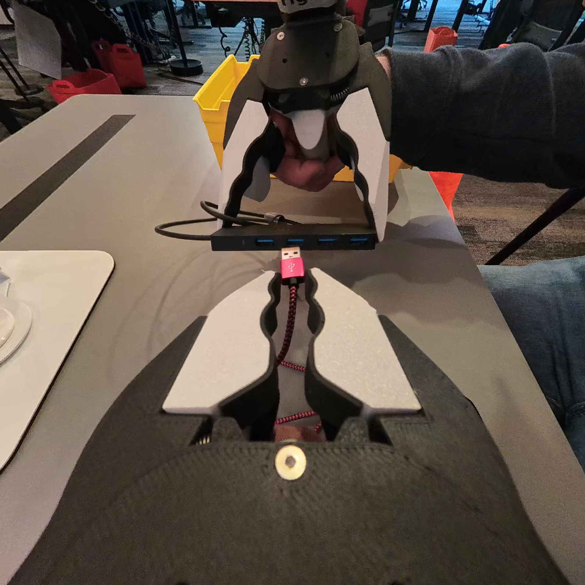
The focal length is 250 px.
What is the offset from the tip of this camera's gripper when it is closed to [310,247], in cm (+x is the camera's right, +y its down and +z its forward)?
(1.1, -1.9, 1.8)

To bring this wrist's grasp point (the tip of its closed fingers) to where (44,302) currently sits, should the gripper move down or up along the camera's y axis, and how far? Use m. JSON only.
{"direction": "down", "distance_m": 0.020}

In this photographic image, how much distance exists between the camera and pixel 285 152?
222 millimetres

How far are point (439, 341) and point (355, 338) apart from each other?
18.9 cm

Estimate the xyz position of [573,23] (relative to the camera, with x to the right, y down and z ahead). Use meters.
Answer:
(1.672, -1.600, 1.459)

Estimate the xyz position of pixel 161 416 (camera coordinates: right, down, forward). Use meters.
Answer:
(-0.033, 0.031, 0.061)

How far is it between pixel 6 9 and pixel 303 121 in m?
4.12

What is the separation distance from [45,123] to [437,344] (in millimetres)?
793

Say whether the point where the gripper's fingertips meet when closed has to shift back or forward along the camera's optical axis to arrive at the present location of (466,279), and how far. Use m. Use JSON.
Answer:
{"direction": "forward", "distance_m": 0.129}

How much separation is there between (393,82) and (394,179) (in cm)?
17.8

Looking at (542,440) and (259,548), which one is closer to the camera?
(259,548)

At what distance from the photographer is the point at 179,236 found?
25.4cm

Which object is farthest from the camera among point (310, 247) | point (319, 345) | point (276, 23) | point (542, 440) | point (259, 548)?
point (276, 23)

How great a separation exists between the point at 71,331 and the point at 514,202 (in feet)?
7.00

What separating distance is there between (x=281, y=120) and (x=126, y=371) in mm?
249

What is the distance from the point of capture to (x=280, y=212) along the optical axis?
33.7 centimetres

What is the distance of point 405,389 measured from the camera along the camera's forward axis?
0.07 metres

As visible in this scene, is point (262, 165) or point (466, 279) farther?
point (466, 279)

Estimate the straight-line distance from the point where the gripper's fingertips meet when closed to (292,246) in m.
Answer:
0.03

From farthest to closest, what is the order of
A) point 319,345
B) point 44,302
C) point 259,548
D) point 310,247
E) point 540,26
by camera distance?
point 540,26 > point 44,302 > point 310,247 > point 319,345 > point 259,548

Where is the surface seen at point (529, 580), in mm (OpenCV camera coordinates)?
(35, 43, 36)

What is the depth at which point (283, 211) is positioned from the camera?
1.110 feet

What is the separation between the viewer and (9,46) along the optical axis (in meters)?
3.40

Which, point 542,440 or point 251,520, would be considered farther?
point 542,440

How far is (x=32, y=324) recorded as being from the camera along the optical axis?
0.762 ft

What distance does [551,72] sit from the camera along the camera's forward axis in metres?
0.21

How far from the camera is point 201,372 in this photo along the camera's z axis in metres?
0.07
